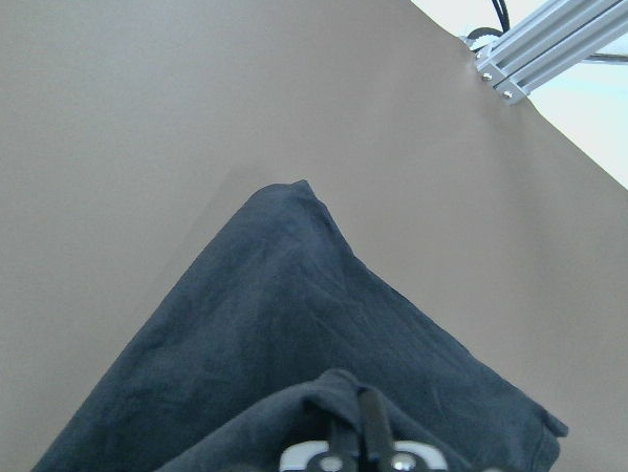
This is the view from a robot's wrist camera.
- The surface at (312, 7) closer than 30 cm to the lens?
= No.
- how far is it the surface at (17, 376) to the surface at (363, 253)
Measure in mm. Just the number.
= 260
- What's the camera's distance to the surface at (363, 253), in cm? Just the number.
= 41.4
